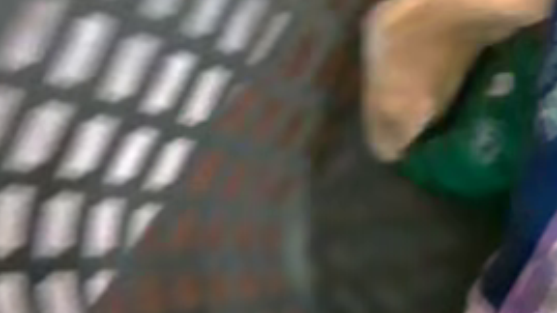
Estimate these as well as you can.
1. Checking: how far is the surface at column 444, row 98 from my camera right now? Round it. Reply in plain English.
The surface at column 444, row 98 sits 0.31 m from the camera.
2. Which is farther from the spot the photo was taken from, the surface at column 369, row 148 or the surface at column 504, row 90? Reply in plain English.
As for the surface at column 369, row 148 and the surface at column 504, row 90, the farther away is the surface at column 369, row 148.
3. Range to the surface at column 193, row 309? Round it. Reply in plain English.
From the lens, the surface at column 193, row 309 is about 0.32 m away.
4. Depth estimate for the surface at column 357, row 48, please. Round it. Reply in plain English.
Along the camera's viewing axis, the surface at column 357, row 48 is 0.35 m out.
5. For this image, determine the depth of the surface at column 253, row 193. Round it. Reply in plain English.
Along the camera's viewing axis, the surface at column 253, row 193 is 0.35 m out.
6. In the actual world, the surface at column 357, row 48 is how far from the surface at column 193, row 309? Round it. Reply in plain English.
The actual distance between the surface at column 357, row 48 and the surface at column 193, row 309 is close to 0.15 m.
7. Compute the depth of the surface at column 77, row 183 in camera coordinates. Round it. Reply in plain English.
The distance between the camera and the surface at column 77, row 183 comes out to 0.27 m.
